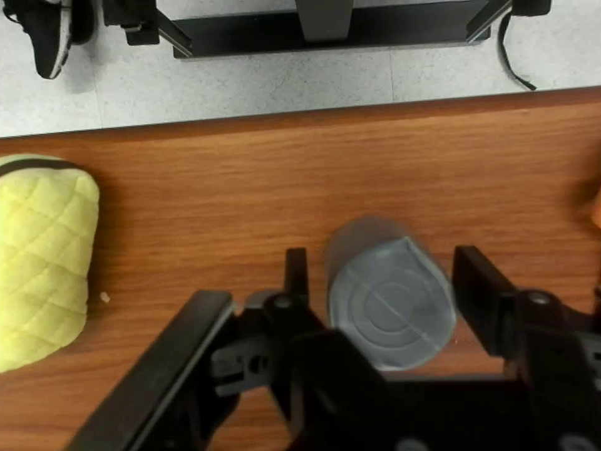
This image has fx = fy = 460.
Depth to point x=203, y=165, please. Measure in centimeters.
21.5 cm
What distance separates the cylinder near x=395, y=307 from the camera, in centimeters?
15.9 cm
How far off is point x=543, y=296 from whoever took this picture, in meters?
0.124 m
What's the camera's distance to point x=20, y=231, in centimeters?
17.7 cm
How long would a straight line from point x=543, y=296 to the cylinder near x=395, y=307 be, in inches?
1.9 in
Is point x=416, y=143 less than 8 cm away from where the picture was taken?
no
